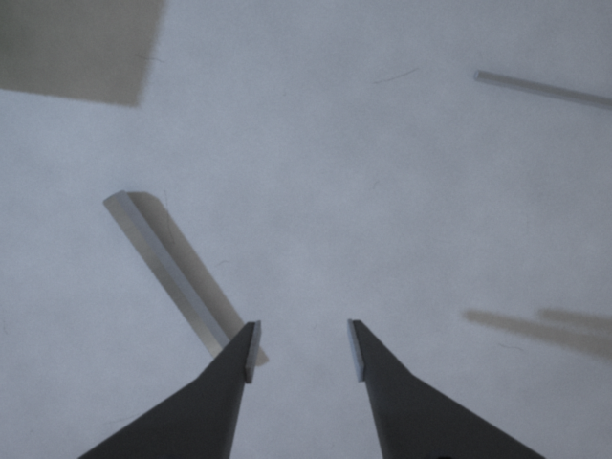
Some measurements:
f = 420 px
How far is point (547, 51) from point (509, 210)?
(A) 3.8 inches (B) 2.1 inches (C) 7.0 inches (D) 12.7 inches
B
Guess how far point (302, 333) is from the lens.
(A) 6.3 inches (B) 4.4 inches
A
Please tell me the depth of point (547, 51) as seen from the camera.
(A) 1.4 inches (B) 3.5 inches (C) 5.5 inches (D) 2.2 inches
C
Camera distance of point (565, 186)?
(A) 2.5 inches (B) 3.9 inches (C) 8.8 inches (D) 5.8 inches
D
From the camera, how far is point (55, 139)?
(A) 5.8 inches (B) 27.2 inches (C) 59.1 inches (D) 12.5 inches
A
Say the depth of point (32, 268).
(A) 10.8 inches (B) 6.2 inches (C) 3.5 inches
B
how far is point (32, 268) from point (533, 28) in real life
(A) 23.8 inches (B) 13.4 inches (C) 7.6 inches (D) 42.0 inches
C
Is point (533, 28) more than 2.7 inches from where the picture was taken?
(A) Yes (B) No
A
